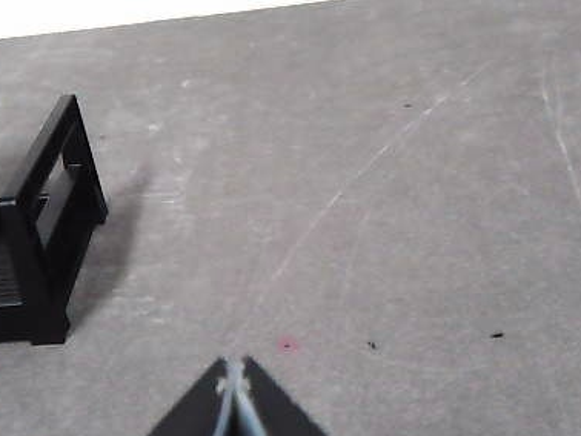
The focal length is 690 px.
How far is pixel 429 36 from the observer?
2.046 feet

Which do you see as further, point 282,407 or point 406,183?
point 406,183

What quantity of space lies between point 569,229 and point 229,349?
0.184 metres

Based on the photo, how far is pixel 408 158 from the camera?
1.447 ft

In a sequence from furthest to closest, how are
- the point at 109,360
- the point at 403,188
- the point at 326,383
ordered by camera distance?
the point at 403,188 > the point at 109,360 > the point at 326,383

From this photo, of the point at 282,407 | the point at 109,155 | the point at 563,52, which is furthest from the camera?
the point at 563,52

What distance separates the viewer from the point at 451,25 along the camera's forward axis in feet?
2.108

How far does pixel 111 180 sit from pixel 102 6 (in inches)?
14.59

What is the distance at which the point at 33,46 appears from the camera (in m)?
0.711

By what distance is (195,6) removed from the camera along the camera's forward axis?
0.755 metres

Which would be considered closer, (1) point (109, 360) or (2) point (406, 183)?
(1) point (109, 360)

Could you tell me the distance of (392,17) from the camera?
68.1 centimetres

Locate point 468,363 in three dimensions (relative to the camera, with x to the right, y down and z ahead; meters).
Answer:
(0.073, 0.060, 0.291)

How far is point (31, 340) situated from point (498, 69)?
1.305ft

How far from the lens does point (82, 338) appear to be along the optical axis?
12.67 inches

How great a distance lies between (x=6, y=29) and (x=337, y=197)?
0.524 m

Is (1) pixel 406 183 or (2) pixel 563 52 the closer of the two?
(1) pixel 406 183

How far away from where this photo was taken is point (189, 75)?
0.600 metres

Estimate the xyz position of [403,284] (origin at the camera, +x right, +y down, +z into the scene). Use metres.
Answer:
(0.054, 0.032, 0.337)

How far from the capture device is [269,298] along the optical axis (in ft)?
1.101

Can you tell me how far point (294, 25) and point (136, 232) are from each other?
369 millimetres

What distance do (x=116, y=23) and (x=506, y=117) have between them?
46.2 centimetres

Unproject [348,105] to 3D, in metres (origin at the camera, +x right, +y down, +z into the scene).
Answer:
(0.042, -0.083, 0.518)
